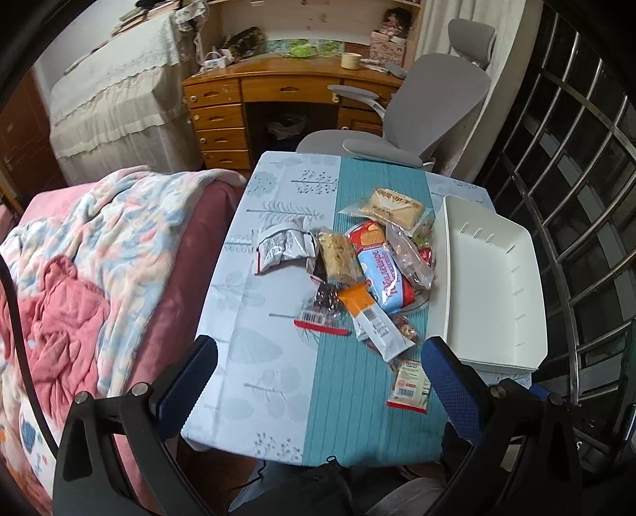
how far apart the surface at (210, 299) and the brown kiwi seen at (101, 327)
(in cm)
Not in the image
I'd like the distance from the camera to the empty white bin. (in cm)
43.0 cm
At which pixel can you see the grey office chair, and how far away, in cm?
(417, 111), 68.7 cm
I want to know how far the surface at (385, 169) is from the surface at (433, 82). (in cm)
46.2 cm
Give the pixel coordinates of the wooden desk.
(282, 90)
